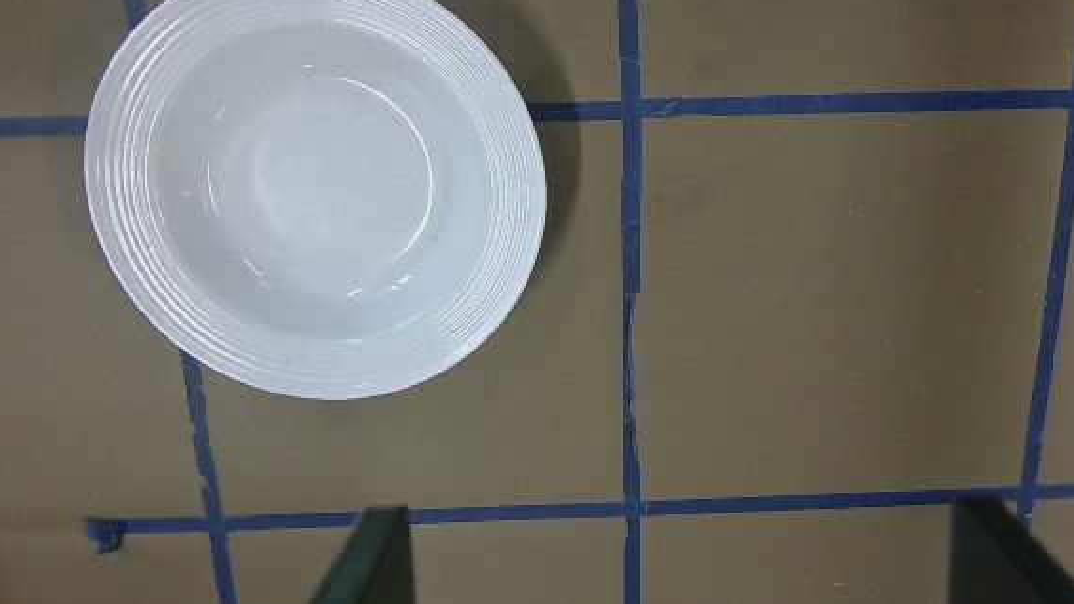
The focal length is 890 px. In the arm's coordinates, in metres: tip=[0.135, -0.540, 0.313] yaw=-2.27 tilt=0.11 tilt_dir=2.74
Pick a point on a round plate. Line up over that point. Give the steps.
Round plate: at (315, 183)
Where the gripper would land: (613, 184)
Error right in the picture ≈ -0.155 m
Error up in the picture ≈ 0.007 m
Picture right, in the arm's axes = (cos(yaw), sin(yaw)) = (cos(-2.27), sin(-2.27)) = (-0.644, -0.765)
Picture up, in the arm's axes = (-sin(yaw), cos(yaw)) = (0.765, -0.644)
Move = error right × picture right + error up × picture up = -0.155 × (-0.644, -0.765) + 0.007 × (0.765, -0.644) = (0.105, 0.114) m
Goal = tip + move = (0.135, -0.540) + (0.105, 0.114) = (0.240, -0.426) m
Length of the move = √(0.105² + 0.114²) = 0.155 m
Lined up before moving (within 0.02 m)? 0.155 ≥ 0.02, so no
